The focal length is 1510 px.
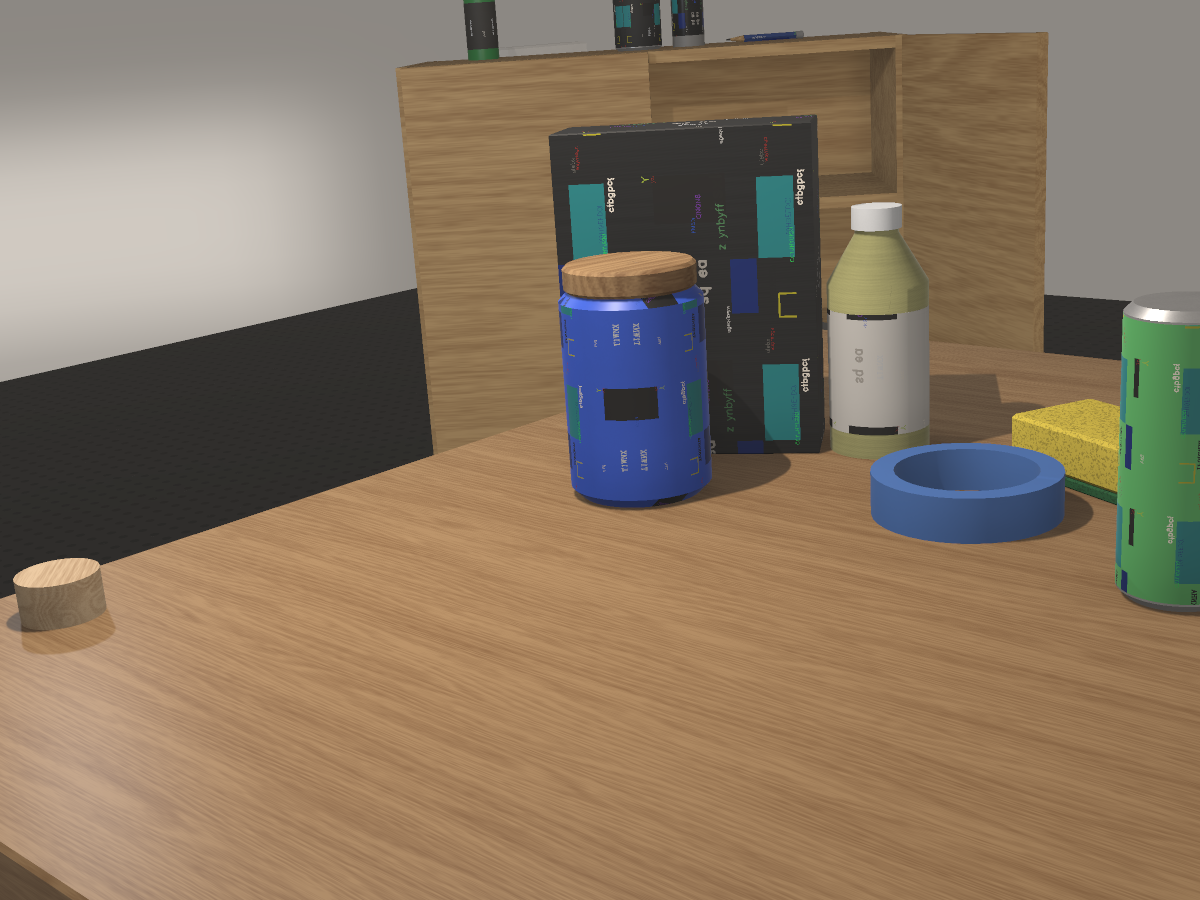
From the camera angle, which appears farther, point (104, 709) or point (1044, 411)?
point (1044, 411)

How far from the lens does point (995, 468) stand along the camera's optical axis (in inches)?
32.83

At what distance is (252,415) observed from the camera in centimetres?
457.1

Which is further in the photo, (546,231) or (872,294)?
(546,231)

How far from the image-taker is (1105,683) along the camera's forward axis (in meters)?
0.600

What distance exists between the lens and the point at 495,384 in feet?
6.956

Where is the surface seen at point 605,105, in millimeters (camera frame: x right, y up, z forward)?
(7, 458, 2007)

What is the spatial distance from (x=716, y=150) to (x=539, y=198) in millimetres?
1175

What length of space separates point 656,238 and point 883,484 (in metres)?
0.224

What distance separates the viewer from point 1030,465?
2.664 ft

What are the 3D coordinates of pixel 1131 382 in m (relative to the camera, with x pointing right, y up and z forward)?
(0.229, 0.029, 0.650)

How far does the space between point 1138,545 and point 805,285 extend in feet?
0.986

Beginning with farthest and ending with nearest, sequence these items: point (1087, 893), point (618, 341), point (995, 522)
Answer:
1. point (618, 341)
2. point (995, 522)
3. point (1087, 893)

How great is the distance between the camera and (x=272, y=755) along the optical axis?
0.587 metres

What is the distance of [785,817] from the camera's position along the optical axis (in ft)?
1.697

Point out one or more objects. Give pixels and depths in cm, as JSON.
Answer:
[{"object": "jar", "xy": [635, 378], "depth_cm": 82.6}, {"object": "cylinder", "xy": [60, 593], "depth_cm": 72.7}]

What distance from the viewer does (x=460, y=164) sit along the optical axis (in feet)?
6.684

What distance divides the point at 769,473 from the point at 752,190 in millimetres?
168
